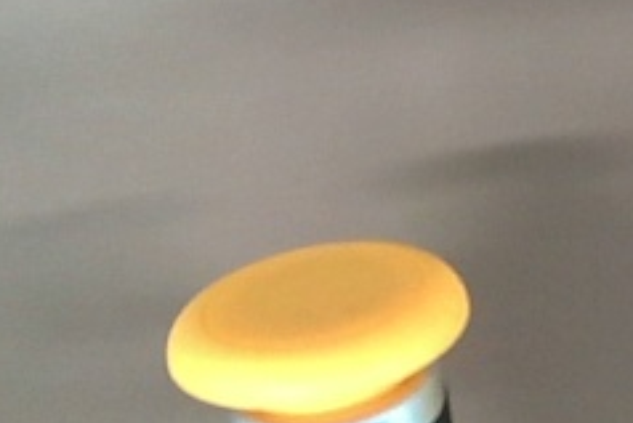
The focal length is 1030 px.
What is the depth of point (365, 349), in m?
0.123
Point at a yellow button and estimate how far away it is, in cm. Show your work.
Pixel: (304, 336)
Opposite edges: (169, 353), (470, 310)
Apparent size = √((470 − 169)² + (353 − 310)²) = 304 px
Actual size ≈ 3.8 cm
Distance from the camera = focal length × actual size ÷ apparent size = 1030 × 3.8 ÷ 304 = 12.9 cm
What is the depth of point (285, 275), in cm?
14.0
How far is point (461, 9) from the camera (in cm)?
20.9
